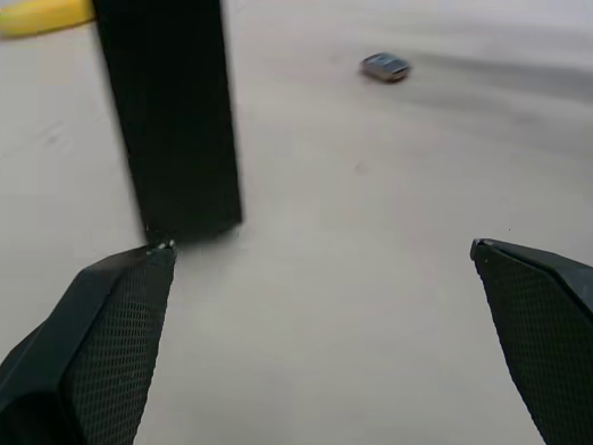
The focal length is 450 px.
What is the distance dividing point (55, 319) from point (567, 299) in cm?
7.7

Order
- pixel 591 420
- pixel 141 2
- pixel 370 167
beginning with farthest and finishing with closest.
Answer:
1. pixel 370 167
2. pixel 141 2
3. pixel 591 420

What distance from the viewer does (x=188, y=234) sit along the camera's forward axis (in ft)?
0.735

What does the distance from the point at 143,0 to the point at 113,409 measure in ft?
0.460

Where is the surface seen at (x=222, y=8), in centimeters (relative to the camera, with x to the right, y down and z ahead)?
(-2.9, -8.2, 16.9)

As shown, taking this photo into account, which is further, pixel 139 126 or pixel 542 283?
pixel 139 126

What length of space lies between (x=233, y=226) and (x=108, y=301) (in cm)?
17.1

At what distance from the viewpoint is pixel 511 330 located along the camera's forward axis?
87mm

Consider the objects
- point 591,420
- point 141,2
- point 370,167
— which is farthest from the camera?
point 370,167

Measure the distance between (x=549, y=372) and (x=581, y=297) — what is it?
15mm

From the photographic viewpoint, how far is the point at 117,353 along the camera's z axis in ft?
0.228

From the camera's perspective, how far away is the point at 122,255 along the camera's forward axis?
8.6 centimetres

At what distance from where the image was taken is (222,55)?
0.591ft

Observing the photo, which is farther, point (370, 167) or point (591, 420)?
point (370, 167)

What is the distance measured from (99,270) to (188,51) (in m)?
0.124

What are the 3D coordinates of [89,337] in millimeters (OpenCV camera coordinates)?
(-29, 16, 62)

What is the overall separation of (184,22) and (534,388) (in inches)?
6.28

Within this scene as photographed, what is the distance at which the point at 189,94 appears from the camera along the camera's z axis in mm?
184

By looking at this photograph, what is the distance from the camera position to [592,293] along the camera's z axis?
2.71 inches

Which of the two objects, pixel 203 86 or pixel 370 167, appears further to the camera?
pixel 370 167

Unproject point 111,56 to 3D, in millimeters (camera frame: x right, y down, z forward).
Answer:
(-68, -61, 162)

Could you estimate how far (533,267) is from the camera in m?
0.079

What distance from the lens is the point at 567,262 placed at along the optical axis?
77 mm
